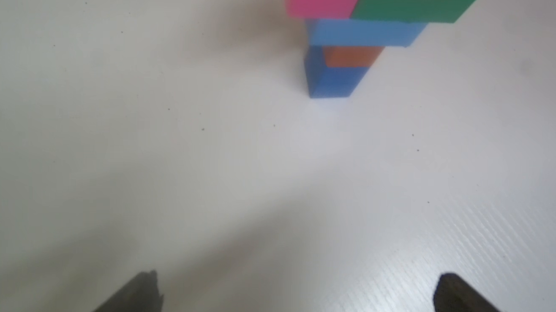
The short blue brick seen at (328, 32) lies roughly 10cm from the fingertips.
